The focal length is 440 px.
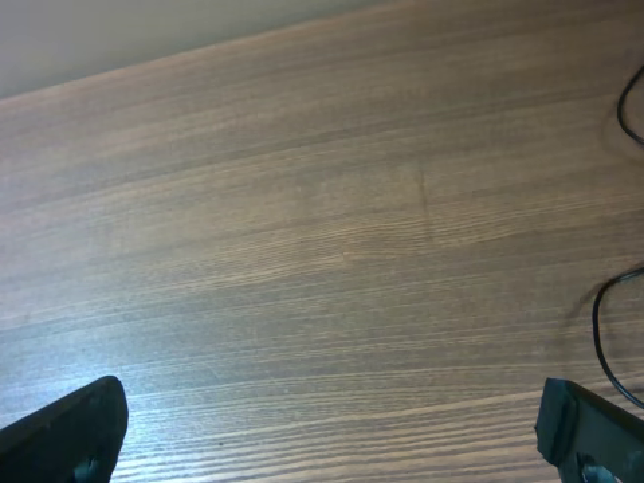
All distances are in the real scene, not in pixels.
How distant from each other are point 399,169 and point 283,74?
0.215 meters

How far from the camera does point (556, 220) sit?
342mm

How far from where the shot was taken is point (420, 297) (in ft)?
1.096

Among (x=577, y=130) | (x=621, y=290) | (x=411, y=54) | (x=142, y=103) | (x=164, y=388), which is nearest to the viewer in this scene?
(x=621, y=290)

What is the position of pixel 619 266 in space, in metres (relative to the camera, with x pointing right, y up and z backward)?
(0.220, -0.018, -0.312)

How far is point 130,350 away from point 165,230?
0.121 meters

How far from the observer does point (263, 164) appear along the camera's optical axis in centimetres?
45.0

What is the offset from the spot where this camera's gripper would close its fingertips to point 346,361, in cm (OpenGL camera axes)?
(1.5, -5.4, -22.5)

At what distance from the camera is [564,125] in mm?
393

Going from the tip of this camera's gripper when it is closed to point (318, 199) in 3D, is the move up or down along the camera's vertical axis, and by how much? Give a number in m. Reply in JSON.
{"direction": "up", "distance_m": 0.074}

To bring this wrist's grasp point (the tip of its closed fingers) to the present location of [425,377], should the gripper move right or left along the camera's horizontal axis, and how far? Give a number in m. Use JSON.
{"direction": "right", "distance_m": 0.069}

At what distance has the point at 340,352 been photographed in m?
0.325

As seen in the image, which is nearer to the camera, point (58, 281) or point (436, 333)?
point (436, 333)

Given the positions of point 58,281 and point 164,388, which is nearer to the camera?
point 164,388

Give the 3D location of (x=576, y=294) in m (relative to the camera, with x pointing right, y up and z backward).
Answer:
(0.185, -0.039, -0.308)

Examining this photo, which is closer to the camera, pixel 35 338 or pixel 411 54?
pixel 35 338

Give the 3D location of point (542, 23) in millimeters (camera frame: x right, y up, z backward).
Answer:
(249, 246, -476)

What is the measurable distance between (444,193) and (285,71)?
0.268 metres

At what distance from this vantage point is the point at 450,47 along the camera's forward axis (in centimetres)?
48.7

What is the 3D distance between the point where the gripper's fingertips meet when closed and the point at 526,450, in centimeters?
23.0

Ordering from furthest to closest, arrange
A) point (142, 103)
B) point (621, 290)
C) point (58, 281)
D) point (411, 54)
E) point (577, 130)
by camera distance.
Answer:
point (142, 103) > point (411, 54) > point (58, 281) > point (577, 130) > point (621, 290)

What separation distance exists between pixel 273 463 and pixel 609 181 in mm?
343

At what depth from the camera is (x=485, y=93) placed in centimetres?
43.7

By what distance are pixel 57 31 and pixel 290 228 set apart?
461 mm

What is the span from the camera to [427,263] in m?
0.348

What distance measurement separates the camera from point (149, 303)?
0.388 meters

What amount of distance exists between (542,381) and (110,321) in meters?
0.348
